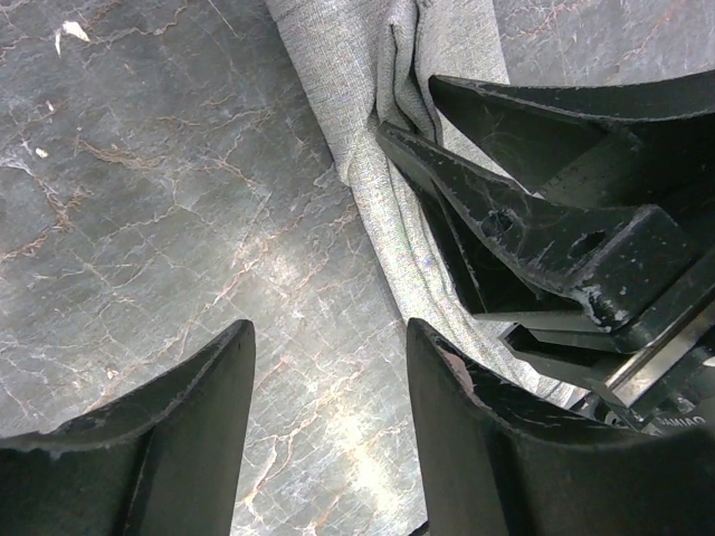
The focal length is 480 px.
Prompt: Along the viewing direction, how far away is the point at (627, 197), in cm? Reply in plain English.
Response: It's 14.4 cm away.

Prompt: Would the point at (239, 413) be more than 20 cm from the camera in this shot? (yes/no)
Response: no

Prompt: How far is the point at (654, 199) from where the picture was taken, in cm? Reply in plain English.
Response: Roughly 13.7 cm.

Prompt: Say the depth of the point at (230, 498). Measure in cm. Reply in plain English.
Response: 11.3 cm or so.

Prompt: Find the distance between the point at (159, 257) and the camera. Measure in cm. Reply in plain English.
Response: Roughly 19.0 cm from the viewpoint.

